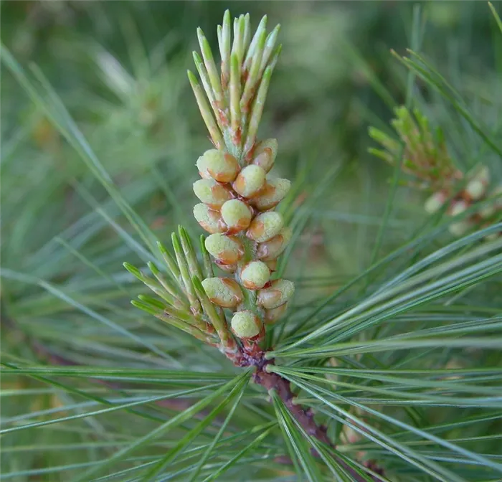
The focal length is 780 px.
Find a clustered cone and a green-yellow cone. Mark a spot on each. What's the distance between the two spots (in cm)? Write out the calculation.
Clustered cone: pixel (240, 181), depth ≈ 13.2 cm
Green-yellow cone: pixel (218, 166), depth ≈ 13.1 cm
Offset in the image plane ≈ 0.4 cm
Depth offset = 13.2 − 13.1 = 0.1 cm
Straight-line distance = √(offset in the image plane² + depth offset²) = √(0.4² + 0.1²) = 0.4 cm
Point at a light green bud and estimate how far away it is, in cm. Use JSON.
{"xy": [223, 291], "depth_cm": 13.6}
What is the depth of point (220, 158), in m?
0.130
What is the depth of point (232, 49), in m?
0.133
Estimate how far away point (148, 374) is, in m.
0.132
